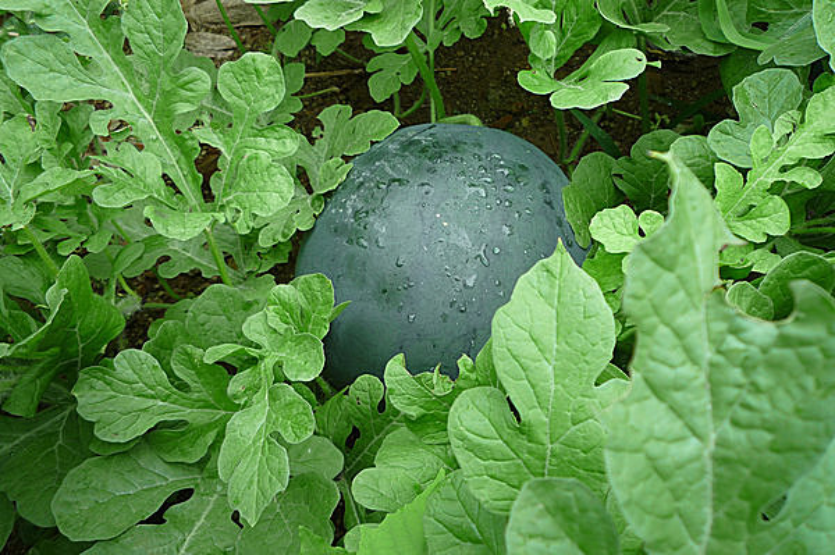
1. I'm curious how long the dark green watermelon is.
The physical length of the dark green watermelon comes to roughly 24.5 centimeters.
